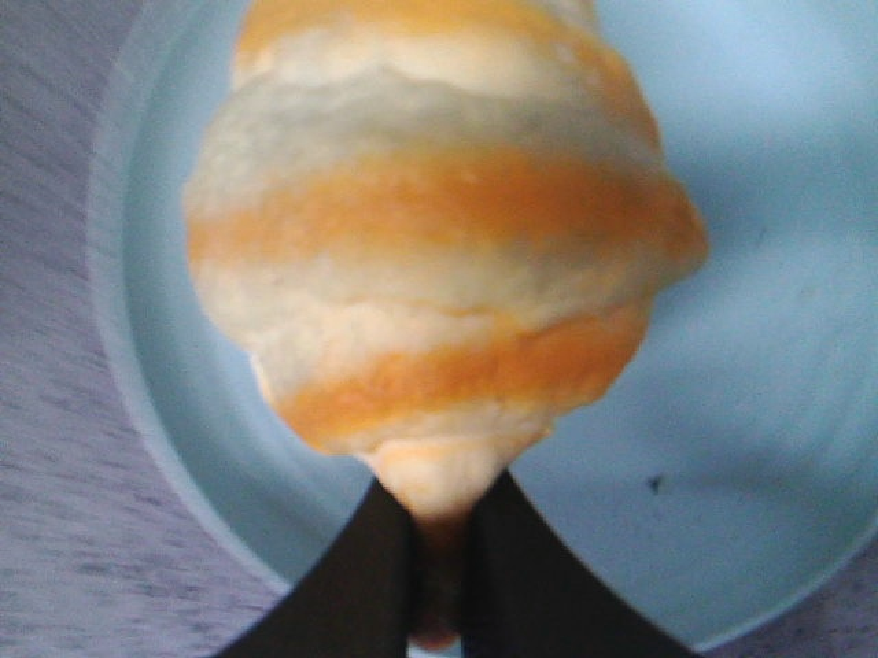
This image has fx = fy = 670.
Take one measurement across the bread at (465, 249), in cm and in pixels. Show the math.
Physical size ≈ 7.8 cm
Edges: (258, 381), (656, 129)
Size in pixels = √((656 − 258)² + (381 − 129)²) = 471 px
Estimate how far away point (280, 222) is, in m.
0.092
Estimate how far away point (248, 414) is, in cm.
18.9
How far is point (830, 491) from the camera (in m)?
0.172
